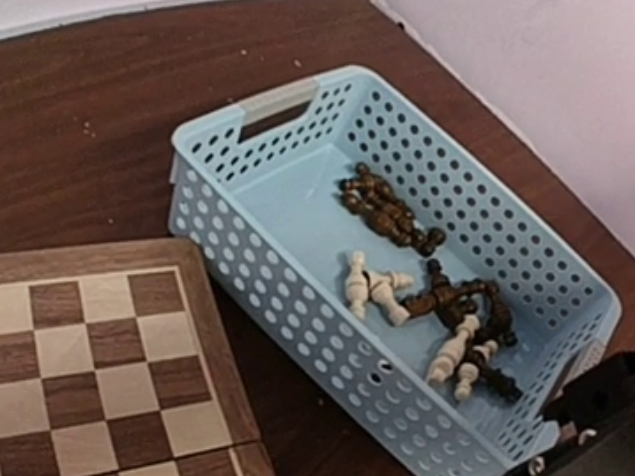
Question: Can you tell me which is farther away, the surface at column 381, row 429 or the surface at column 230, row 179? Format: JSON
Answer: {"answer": "surface at column 230, row 179"}

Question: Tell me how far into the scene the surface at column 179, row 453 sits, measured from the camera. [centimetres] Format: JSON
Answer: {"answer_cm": 29.5}

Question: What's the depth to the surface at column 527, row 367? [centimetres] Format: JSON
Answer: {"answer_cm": 44.1}

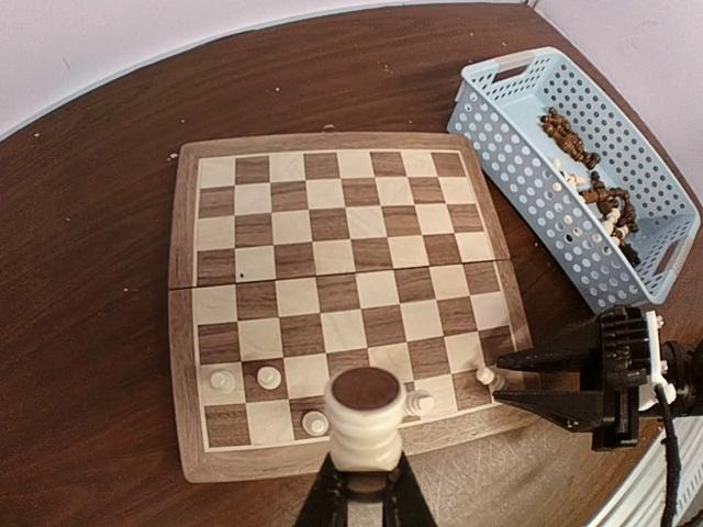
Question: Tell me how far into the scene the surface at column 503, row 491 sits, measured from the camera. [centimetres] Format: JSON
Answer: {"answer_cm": 26.6}

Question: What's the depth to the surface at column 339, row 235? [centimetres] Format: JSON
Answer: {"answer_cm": 29.5}

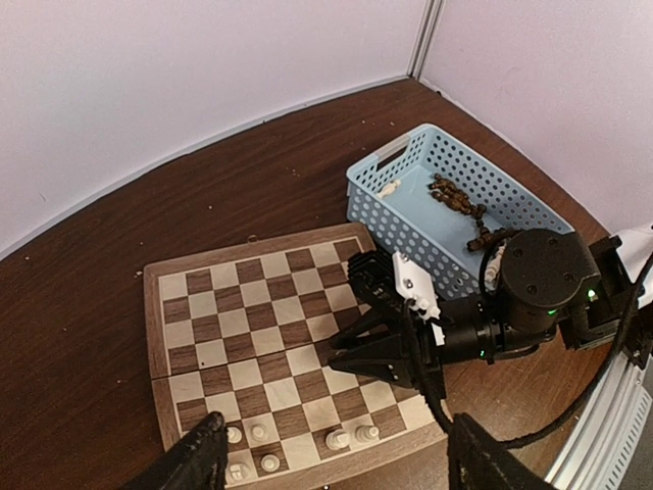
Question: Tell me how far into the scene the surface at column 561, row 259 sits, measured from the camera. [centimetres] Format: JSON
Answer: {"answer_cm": 19.2}

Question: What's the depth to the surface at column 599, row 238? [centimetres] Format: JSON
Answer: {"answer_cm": 55.6}

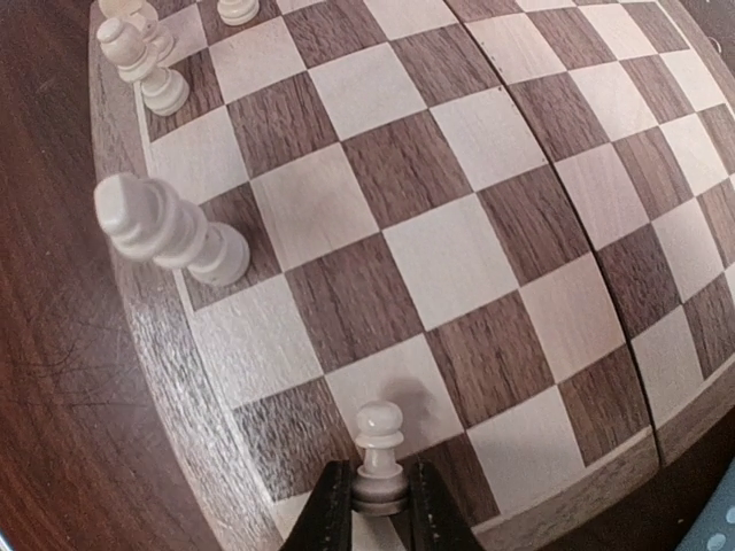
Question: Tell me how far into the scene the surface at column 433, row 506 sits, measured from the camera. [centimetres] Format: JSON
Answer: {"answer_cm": 6.9}

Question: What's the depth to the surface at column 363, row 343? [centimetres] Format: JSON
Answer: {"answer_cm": 10.4}

